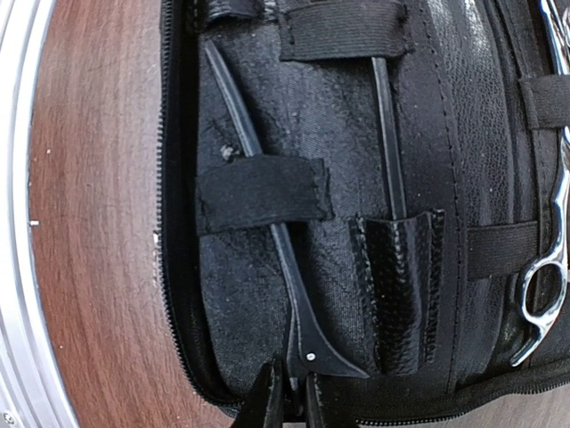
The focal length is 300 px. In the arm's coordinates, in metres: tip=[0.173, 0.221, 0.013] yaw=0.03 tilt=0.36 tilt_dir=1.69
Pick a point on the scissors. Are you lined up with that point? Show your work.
Scissors: pixel (550, 258)
Where the gripper would land: (294, 374)
Error right in the picture ≈ 0.091 m
Error up in the picture ≈ 0.036 m
Picture right, in the arm's axes = (cos(yaw), sin(yaw)) = (cos(0.03), sin(0.03)) = (1.000, 0.030)
Picture up, in the arm's axes = (-sin(yaw), cos(yaw)) = (-0.030, 1.000)
Move = error right × picture right + error up × picture up = 0.091 × (1.000, 0.030) + 0.036 × (-0.030, 1.000) = (0.090, 0.039) m
Goal = tip + move = (0.173, 0.221) + (0.090, 0.039) = (0.263, 0.260) m
Length of the move = √(0.090² + 0.039²) = 0.098 m
Lined up (within 0.02 m)? 0.098 ≥ 0.02, so no
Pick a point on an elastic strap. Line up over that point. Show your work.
Elastic strap: pixel (337, 28)
Where the gripper would land: (294, 374)
Error right in the picture ≈ 0.015 m
Error up in the picture ≈ 0.108 m
Picture right, in the arm's axes = (cos(yaw), sin(yaw)) = (cos(0.03), sin(0.03)) = (1.000, 0.030)
Picture up, in the arm's axes = (-sin(yaw), cos(yaw)) = (-0.030, 1.000)
Move = error right × picture right + error up × picture up = 0.015 × (1.000, 0.030) + 0.108 × (-0.030, 1.000) = (0.012, 0.108) m
Goal = tip + move = (0.173, 0.221) + (0.012, 0.108) = (0.185, 0.329) m
Length of the move = √(0.012² + 0.108²) = 0.109 m
Already lined up (within 0.02 m)? 0.109 ≥ 0.02, so no
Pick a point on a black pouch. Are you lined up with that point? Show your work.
Black pouch: pixel (406, 118)
Where the gripper would land: (294, 374)
Error right in the picture ≈ 0.035 m
Error up in the picture ≈ 0.082 m
Picture right, in the arm's axes = (cos(yaw), sin(yaw)) = (cos(0.03), sin(0.03)) = (1.000, 0.030)
Picture up, in the arm's axes = (-sin(yaw), cos(yaw)) = (-0.030, 1.000)
Move = error right × picture right + error up × picture up = 0.035 × (1.000, 0.030) + 0.082 × (-0.030, 1.000) = (0.033, 0.083) m
Goal = tip + move = (0.173, 0.221) + (0.033, 0.083) = (0.206, 0.304) m
Length of the move = √(0.033² + 0.083²) = 0.089 m
Lined up (within 0.02 m)? 0.089 ≥ 0.02, so no
